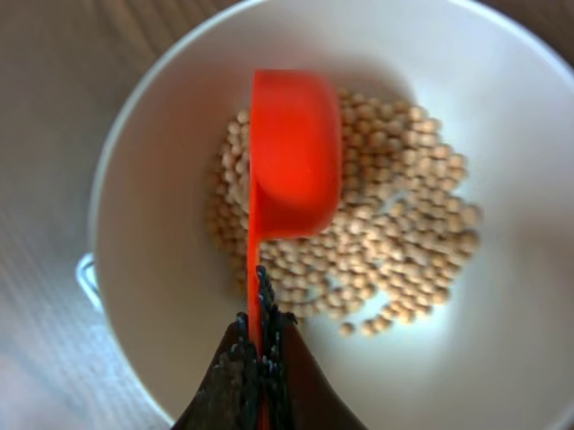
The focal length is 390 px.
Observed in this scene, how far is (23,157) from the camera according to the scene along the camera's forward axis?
249mm

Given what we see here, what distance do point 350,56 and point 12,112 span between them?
23.5 cm

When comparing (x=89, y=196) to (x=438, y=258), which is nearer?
(x=438, y=258)

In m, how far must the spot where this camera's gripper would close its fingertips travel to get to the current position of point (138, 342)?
0.070

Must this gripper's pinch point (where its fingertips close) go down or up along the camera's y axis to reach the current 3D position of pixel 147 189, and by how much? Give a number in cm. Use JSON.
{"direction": "up", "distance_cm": 4.5}

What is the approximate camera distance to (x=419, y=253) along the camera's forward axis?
0.575ft

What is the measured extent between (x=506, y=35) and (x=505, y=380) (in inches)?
4.27

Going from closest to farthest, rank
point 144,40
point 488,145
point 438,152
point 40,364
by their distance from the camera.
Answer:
point 488,145 → point 438,152 → point 144,40 → point 40,364

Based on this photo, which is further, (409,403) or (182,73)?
(409,403)

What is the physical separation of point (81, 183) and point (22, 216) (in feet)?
0.177

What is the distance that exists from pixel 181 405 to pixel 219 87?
0.123m

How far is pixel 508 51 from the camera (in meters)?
0.115

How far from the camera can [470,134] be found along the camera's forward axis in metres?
0.150

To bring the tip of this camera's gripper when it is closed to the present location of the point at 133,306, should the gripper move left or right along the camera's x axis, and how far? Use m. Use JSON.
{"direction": "left", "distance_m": 0.051}

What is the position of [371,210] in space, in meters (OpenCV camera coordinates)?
(0.037, -0.002, 0.175)

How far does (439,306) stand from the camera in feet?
0.570

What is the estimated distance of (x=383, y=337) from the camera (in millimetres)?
182

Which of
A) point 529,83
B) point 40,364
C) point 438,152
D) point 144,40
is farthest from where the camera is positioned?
point 40,364

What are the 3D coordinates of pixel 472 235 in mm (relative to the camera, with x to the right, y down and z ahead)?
(76, 9, 167)

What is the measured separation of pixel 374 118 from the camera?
17.2 centimetres

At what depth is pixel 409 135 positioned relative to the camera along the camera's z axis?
170mm

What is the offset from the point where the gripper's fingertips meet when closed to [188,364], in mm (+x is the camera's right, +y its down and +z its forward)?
(-31, 27, 61)

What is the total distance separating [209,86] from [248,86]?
0.018 m

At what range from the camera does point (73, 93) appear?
0.241 metres

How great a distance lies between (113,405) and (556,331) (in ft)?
0.836

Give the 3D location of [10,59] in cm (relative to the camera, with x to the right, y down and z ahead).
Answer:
(-18.9, -10.7, 24.6)

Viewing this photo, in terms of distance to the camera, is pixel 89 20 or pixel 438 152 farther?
pixel 89 20
